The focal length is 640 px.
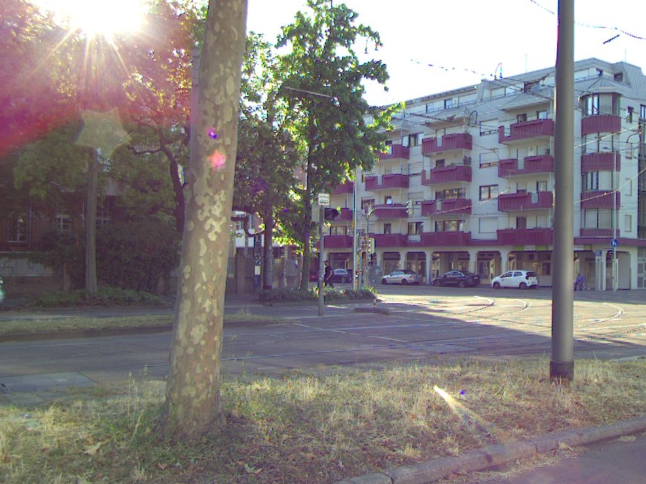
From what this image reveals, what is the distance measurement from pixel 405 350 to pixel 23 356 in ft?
20.6

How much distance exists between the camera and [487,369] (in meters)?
7.75

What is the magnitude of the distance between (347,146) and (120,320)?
46.4 ft

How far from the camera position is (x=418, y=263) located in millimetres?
66520

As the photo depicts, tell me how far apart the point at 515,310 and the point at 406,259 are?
4752 cm

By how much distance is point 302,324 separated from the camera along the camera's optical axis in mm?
15426

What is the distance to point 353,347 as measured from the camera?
11593 mm

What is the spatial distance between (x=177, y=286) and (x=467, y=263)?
2152 inches

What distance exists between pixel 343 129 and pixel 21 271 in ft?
46.6

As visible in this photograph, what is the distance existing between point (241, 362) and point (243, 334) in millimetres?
3550

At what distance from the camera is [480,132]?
56.8 m

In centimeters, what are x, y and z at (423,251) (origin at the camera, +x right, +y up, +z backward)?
(951, -87, -6118)

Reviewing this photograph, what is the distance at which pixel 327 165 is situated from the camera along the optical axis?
2641 cm

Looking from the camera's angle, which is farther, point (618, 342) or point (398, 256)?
point (398, 256)

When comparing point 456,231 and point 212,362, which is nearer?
point 212,362

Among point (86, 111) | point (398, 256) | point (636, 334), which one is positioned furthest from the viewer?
point (398, 256)

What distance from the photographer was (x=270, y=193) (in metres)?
27.8

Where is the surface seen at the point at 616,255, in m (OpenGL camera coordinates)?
(23.64, -1.03, -51.56)

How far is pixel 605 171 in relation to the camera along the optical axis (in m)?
48.3

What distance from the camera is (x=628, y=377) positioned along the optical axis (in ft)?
22.9

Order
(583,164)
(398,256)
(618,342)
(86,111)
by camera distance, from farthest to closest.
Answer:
(398,256)
(583,164)
(86,111)
(618,342)

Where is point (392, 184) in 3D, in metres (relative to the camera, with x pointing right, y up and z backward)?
(6.96, 5.47, -64.28)

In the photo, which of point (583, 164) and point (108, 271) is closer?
point (108, 271)
